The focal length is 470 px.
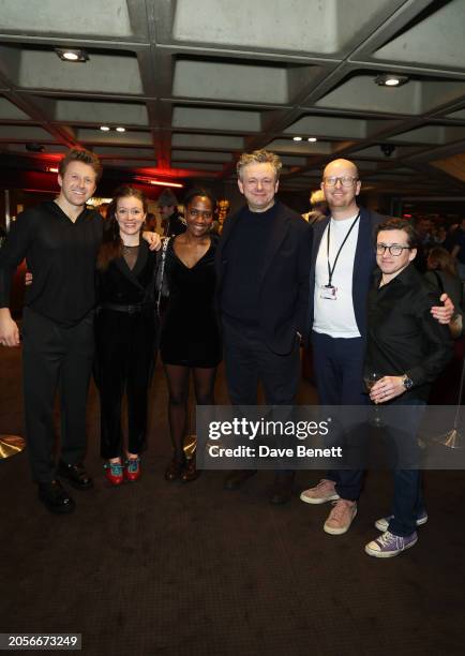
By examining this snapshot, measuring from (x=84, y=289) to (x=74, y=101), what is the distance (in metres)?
4.69

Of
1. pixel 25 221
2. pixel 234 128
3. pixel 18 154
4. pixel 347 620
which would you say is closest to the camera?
pixel 347 620

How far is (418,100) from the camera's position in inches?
204

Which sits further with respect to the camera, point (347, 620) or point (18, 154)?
point (18, 154)

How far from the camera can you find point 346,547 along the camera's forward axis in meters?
2.37

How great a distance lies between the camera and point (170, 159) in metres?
9.37

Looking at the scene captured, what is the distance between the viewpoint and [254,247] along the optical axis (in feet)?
8.52

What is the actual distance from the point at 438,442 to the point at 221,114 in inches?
191

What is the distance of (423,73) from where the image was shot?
12.7 feet

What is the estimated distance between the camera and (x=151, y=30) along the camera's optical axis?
10.8 feet

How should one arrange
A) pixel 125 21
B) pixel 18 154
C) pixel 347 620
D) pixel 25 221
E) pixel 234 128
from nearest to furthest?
pixel 347 620 → pixel 25 221 → pixel 125 21 → pixel 234 128 → pixel 18 154

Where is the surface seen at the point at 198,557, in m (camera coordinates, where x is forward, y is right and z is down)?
(2.25, -0.16, 1.11)

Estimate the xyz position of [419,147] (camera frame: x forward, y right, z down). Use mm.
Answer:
(7516, 3003, -2900)

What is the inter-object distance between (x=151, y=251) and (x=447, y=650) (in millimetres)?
2285

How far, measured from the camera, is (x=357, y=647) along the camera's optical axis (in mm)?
1764

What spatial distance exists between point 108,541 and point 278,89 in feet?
14.9

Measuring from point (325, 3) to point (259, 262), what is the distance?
214cm

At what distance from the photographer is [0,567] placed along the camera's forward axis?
2137 mm

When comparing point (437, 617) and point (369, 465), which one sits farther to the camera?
point (369, 465)

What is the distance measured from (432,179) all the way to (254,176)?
10279mm

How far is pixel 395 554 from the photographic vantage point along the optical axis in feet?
7.55

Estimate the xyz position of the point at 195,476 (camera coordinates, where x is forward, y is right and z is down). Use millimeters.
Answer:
(3020, -239, 958)

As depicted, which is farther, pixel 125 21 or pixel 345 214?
pixel 125 21
